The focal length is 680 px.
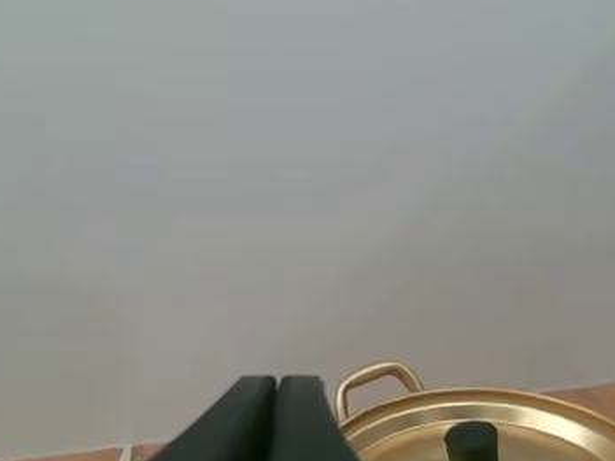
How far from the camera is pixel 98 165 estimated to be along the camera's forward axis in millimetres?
461

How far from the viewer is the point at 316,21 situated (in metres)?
0.435

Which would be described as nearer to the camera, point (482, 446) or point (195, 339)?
point (482, 446)

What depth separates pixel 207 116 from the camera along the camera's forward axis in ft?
1.482

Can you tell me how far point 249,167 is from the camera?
46.1 centimetres

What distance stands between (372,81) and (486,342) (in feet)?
0.677

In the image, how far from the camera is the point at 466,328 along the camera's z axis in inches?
19.32

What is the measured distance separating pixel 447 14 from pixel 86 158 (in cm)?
25.4

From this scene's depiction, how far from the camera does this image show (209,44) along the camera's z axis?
1.442ft

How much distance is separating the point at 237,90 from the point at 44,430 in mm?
288

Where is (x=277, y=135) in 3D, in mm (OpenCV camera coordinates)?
(-19, -63, 455)

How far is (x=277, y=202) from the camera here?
0.467 meters

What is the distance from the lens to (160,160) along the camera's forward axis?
46.0 cm

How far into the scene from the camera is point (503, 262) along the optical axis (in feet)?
1.566

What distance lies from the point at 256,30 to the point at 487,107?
15.9cm

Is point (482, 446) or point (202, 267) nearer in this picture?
point (482, 446)

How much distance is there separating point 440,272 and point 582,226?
10.5 cm

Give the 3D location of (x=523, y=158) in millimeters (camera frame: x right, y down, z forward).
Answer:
(147, -49, 458)

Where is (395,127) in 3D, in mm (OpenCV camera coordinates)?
(59, -69, 453)

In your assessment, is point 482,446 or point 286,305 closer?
point 482,446

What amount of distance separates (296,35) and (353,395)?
25.9 centimetres
